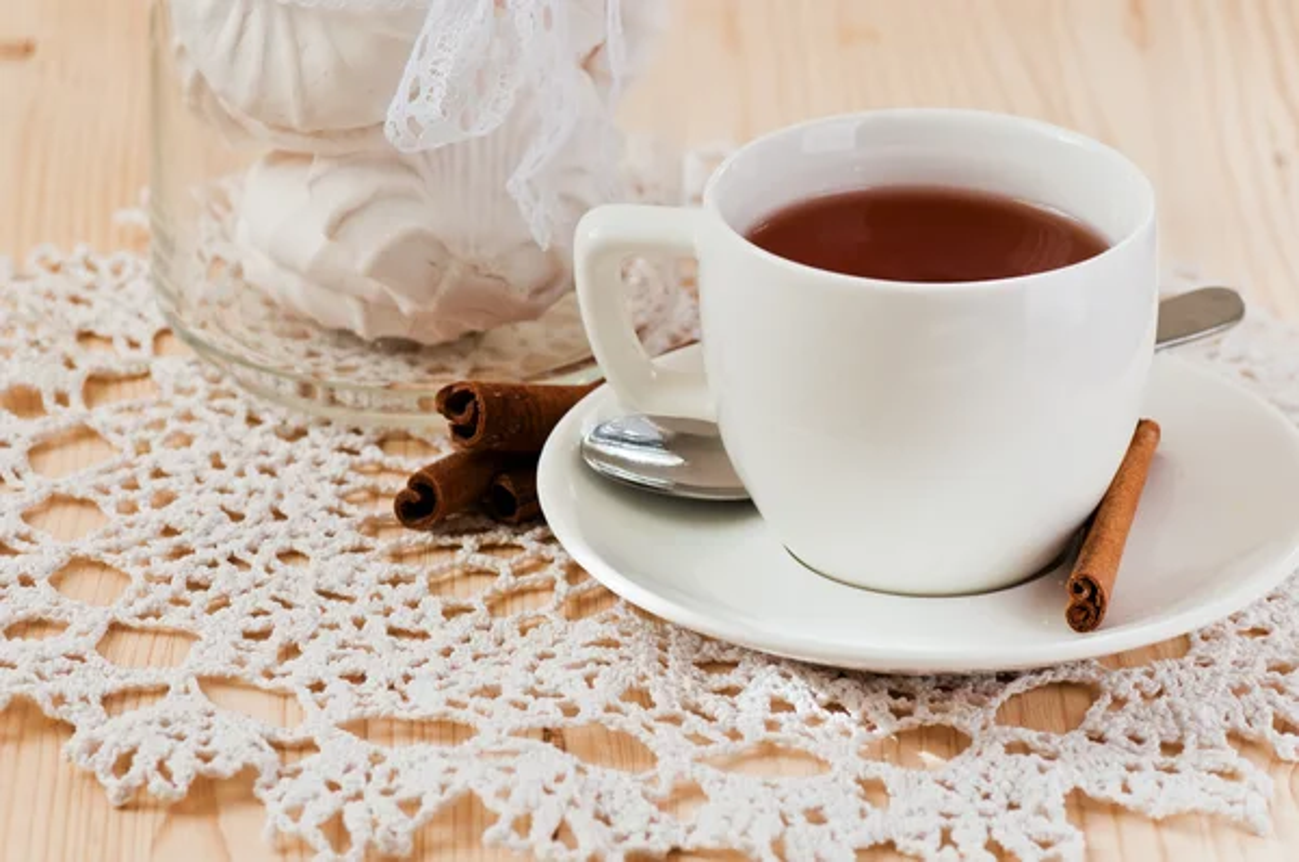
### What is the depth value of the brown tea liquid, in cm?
56.2 cm

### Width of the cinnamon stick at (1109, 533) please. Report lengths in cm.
0.7 cm

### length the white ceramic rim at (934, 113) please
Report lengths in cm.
8.7 cm

